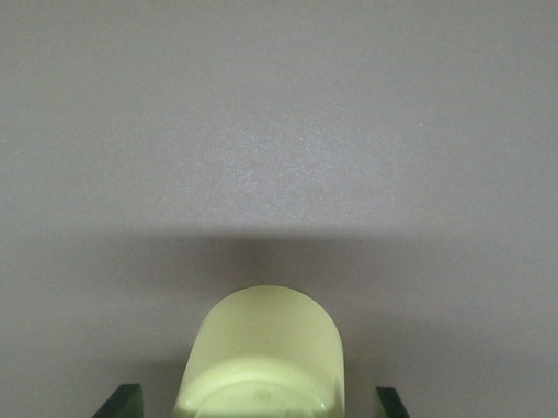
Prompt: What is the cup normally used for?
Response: Holding drinks

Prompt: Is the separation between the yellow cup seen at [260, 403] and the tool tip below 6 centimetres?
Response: yes

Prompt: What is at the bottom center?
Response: A pale yellow cup

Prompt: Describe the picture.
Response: A pale yellow cup lies on a plain grey surface, with two dark gripper fingertips visible at the bottom edge.

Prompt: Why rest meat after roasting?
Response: Resting helps the meat keep more of its juices when it is cut.

